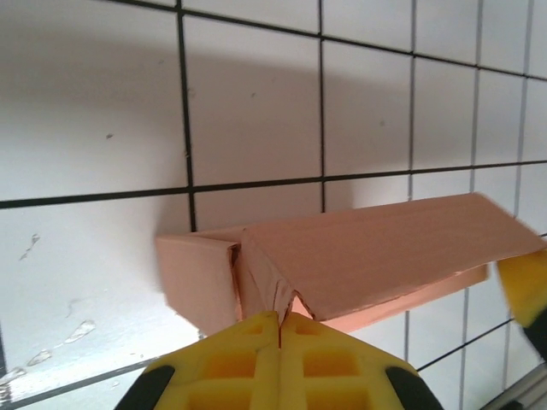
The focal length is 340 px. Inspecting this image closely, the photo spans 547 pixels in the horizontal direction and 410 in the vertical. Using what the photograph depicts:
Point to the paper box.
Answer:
[376,248]

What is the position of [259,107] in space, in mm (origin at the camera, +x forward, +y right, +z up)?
(218, -8, 64)

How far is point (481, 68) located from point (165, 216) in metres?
0.35

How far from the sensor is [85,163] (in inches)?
6.75

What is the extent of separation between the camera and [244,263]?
12.4cm

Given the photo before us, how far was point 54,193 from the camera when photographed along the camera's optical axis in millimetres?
166

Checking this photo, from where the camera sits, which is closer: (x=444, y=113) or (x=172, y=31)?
(x=172, y=31)

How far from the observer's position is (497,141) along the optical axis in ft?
1.22

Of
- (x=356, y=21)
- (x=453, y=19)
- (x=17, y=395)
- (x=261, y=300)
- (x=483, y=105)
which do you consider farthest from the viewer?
(x=483, y=105)

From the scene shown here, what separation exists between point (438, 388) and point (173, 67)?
0.40 metres

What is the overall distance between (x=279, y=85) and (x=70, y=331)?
18.9 centimetres

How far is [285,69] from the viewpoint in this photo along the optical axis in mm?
225

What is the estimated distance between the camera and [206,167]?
20.5 centimetres

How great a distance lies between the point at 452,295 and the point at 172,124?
0.33 metres

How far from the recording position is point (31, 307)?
0.545 feet

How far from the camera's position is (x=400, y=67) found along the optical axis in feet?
0.92

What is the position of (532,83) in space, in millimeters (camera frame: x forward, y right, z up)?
(395, 307, 146)

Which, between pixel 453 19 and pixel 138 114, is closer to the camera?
pixel 138 114
